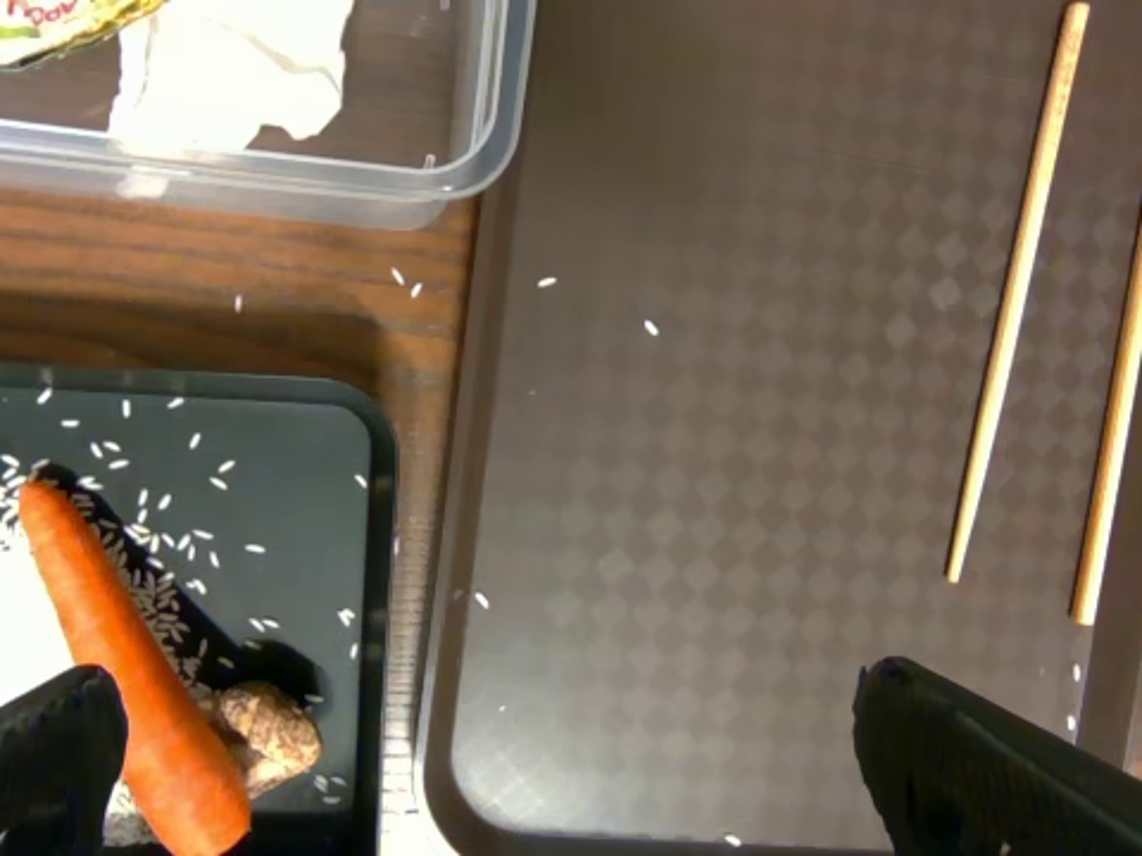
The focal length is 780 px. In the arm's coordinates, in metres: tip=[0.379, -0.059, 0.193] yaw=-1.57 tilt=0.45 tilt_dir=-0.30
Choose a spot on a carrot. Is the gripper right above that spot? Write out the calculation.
Carrot: pixel (186, 783)
Where the gripper would land: (411, 503)
Offset right in the picture ≈ -0.071 m
Offset up in the picture ≈ -0.083 m
Picture right, in the arm's axes = (cos(yaw), sin(yaw)) = (cos(-1.57), sin(-1.57)) = (0.001, -1.000)
Picture up, in the arm's axes = (-sin(yaw), cos(yaw)) = (1.000, 0.001)
Move = offset right × picture right + offset up × picture up = -0.071 × (0.001, -1.000) + (-0.083) × (1.000, 0.001) = (-0.083, 0.071) m
Target = tip + move = (0.379, -0.059) + (-0.083, 0.071) = (0.296, 0.012) m
Length of the move = √((-0.083)² + 0.071²) = 0.109 m
Lined up (within 0.02 m)? 0.109 ≥ 0.02, so no
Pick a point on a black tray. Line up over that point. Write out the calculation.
Black tray: pixel (757, 193)
Where the gripper would land: (411, 503)
Offset right in the picture ≈ 0.134 m
Offset up in the picture ≈ 0.123 m
Picture right, in the arm's axes = (cos(yaw), sin(yaw)) = (cos(-1.57), sin(-1.57)) = (0.001, -1.000)
Picture up, in the arm's axes = (-sin(yaw), cos(yaw)) = (1.000, 0.001)
Move = offset right × picture right + offset up × picture up = 0.134 × (0.001, -1.000) + 0.123 × (1.000, 0.001) = (0.123, -0.134) m
Target = tip + move = (0.379, -0.059) + (0.123, -0.134) = (0.502, -0.193) m
Length of the move = √(0.123² + (-0.134)²) = 0.182 m
Already lined up (within 0.02 m)? 0.182 ≥ 0.02, so no
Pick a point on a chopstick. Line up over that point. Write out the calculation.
Chopstick: pixel (1005, 367)
Where the gripper would land: (411, 503)
Offset right in the picture ≈ 0.245 m
Offset up in the picture ≈ 0.057 m
Picture right, in the arm's axes = (cos(yaw), sin(yaw)) = (cos(-1.57), sin(-1.57)) = (0.001, -1.000)
Picture up, in the arm's axes = (-sin(yaw), cos(yaw)) = (1.000, 0.001)
Move = offset right × picture right + offset up × picture up = 0.245 × (0.001, -1.000) + 0.057 × (1.000, 0.001) = (0.057, -0.245) m
Target = tip + move = (0.379, -0.059) + (0.057, -0.245) = (0.436, -0.304) m
Length of the move = √(0.057² + (-0.245)²) = 0.252 m
Already lined up (within 0.02 m)? 0.252 ≥ 0.02, so no
